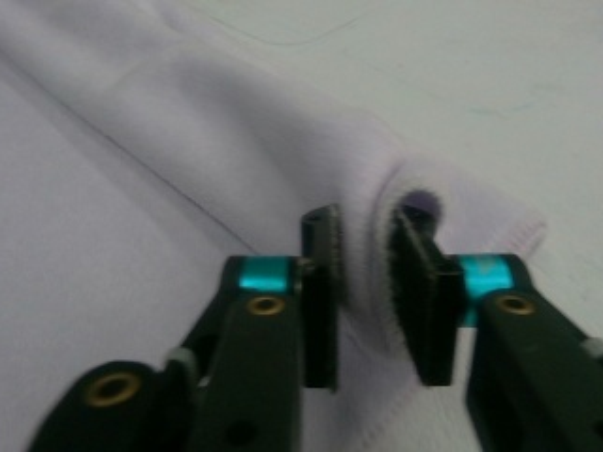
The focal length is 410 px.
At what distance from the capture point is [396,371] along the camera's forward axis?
0.116 meters

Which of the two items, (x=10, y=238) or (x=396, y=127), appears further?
(x=396, y=127)

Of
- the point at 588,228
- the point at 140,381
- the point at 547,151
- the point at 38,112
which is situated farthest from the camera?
the point at 38,112

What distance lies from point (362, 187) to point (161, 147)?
0.106m

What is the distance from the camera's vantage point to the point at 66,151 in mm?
205

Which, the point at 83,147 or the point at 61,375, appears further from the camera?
the point at 83,147

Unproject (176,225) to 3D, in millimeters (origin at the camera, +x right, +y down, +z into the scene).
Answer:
(-52, 0, 173)

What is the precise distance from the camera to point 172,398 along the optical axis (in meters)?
0.055

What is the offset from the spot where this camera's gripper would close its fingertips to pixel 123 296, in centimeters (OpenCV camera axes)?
(-7.9, 1.9, 4.1)

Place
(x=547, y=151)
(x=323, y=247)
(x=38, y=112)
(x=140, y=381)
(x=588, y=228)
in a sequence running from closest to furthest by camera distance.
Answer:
1. (x=140, y=381)
2. (x=323, y=247)
3. (x=588, y=228)
4. (x=547, y=151)
5. (x=38, y=112)

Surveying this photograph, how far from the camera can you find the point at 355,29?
270 mm

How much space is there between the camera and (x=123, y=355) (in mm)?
138

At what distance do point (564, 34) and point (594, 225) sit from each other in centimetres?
16.4

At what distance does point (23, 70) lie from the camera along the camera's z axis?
25.6cm

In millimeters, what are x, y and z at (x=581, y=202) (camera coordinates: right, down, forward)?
(120, -10, 168)

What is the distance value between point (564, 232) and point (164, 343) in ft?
0.515

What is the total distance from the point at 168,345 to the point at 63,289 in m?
0.050

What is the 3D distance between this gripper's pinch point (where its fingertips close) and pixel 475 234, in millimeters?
44

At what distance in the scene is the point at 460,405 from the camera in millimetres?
121

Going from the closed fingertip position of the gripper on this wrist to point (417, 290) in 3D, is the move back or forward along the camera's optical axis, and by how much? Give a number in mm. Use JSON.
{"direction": "back", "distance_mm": 34}

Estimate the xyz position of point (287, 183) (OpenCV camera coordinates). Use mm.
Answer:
(-4, -13, 127)

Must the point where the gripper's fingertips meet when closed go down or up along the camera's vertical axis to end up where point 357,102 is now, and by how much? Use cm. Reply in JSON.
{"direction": "up", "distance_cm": 7.3}

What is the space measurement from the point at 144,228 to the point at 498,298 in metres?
0.144

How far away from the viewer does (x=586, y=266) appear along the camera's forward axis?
0.488ft

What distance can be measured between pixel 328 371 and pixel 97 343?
9.9 cm

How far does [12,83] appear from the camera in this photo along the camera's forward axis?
24.7 centimetres
